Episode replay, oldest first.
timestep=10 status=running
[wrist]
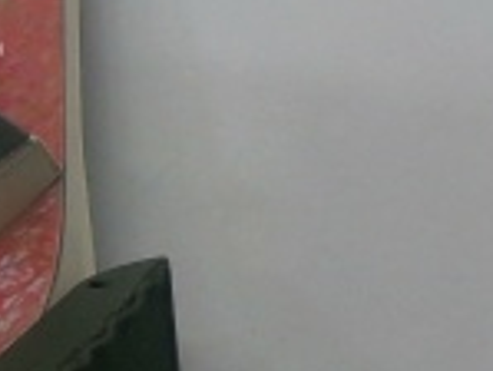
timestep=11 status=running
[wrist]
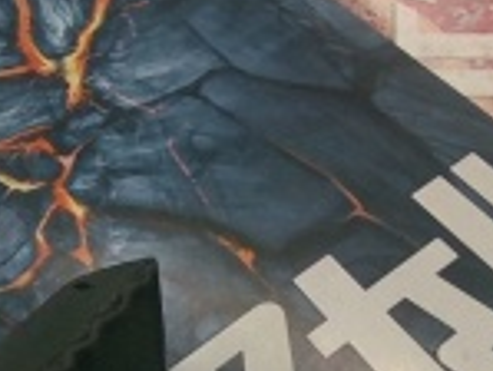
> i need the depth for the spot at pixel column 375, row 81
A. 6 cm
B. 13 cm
B
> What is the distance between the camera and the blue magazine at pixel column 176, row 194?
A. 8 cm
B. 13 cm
B
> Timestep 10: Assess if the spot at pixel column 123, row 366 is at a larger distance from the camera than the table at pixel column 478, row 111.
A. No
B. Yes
A
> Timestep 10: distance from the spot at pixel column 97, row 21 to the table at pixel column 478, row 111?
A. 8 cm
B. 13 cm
A
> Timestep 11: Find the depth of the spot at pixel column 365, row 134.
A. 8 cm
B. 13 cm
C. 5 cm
B
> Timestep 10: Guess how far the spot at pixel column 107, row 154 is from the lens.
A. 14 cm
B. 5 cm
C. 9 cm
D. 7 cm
A
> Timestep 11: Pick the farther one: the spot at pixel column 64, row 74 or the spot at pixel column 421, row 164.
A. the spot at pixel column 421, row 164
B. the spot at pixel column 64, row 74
B
